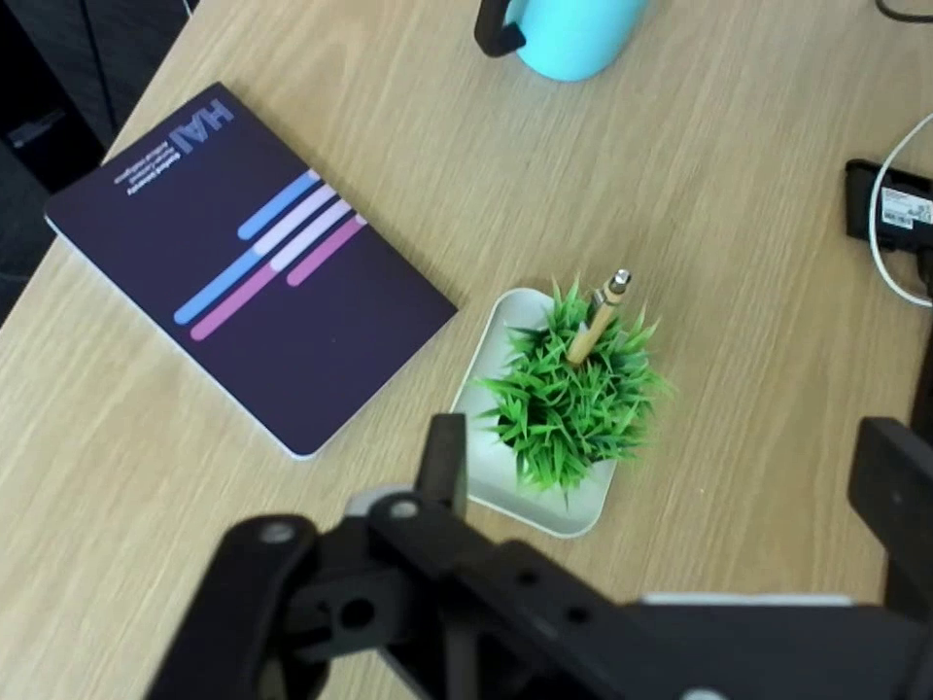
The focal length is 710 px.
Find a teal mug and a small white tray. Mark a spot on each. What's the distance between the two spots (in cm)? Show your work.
Teal mug: at (568, 35), depth: about 47.1 cm
Small white tray: at (520, 309), depth: about 46.7 cm
Gap across the image: about 18.4 cm
Depth gap = 47.1 - 46.7 = 0.4 cm
Total distance = sqrt(gap across the image^2 + depth gap^2) = sqrt(18.4^2 + 0.4^2) = 18.4 cm
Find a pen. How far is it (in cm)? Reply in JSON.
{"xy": [606, 297], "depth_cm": 31.6}
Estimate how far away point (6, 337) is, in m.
0.403
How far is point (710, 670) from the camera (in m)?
0.076
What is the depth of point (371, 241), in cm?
44.7
